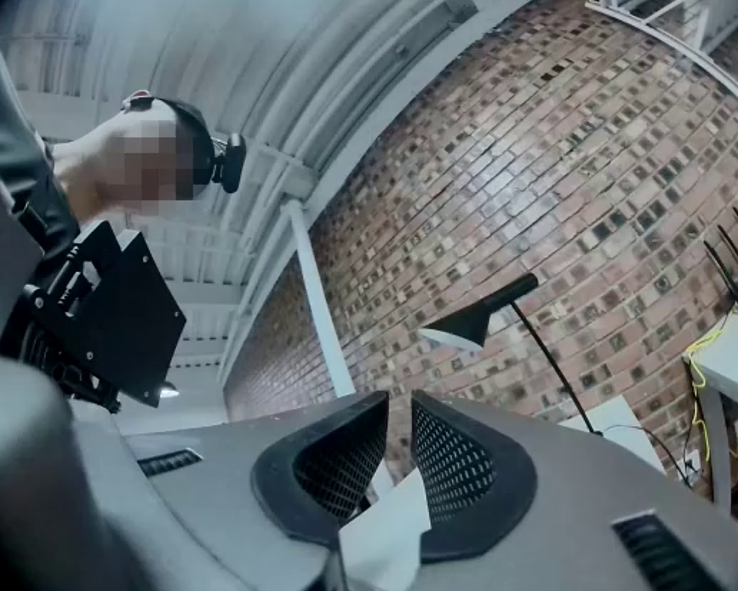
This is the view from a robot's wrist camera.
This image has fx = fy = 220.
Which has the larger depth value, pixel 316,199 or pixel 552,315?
pixel 316,199
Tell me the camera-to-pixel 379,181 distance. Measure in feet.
3.8ft
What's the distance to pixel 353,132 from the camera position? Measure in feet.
5.3ft
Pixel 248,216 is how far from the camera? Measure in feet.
6.3ft
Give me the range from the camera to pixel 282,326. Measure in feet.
6.7ft
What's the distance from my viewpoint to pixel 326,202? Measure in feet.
5.1ft
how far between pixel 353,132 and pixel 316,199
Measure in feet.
2.3ft
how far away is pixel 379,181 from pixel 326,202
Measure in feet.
1.8ft
